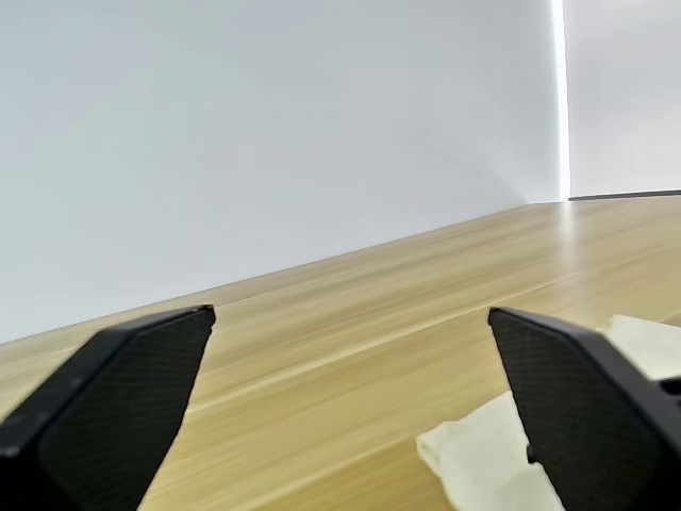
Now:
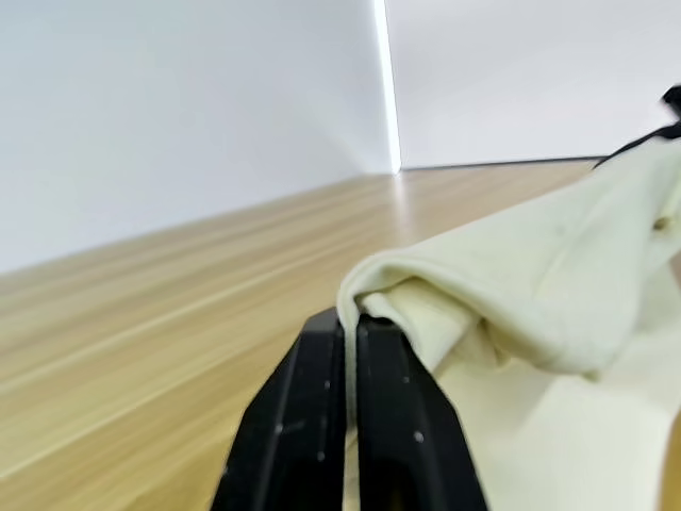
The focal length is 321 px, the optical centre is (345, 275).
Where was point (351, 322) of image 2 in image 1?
moved
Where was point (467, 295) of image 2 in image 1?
moved
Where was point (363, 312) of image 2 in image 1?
moved
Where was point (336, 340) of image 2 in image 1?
on the gripper
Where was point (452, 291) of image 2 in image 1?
moved
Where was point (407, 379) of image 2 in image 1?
on the gripper
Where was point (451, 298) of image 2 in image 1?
moved
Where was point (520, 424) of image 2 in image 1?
out of view
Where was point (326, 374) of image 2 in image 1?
on the gripper
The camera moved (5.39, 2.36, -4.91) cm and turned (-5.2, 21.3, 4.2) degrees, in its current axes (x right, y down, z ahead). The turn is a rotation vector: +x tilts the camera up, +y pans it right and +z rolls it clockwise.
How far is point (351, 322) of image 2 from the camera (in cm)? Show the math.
Same point in image 1: it moved, so can't triangulate
Depth ≈ 7.7 cm
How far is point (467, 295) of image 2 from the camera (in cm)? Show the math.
Same point in image 1: it moved, so can't triangulate
Depth ≈ 8.1 cm
